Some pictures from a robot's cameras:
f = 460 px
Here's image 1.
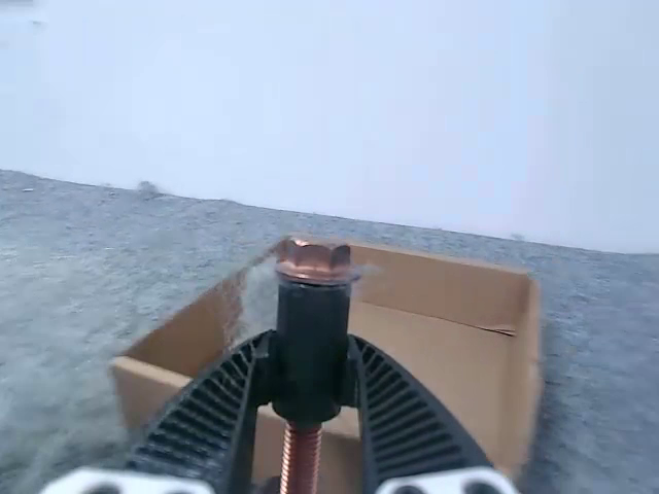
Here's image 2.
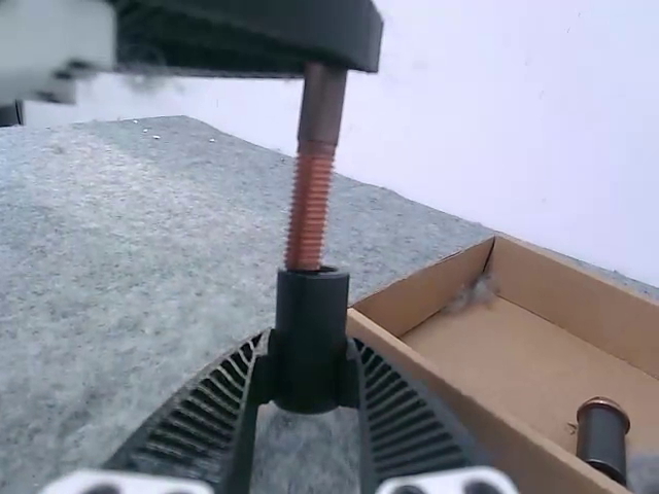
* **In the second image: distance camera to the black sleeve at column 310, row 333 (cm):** 11.1
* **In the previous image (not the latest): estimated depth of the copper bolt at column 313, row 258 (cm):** 10.8
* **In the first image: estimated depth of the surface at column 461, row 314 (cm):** 28.8
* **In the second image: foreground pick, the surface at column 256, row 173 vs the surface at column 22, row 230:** surface at column 22, row 230
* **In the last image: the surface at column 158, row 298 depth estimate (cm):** 27.6
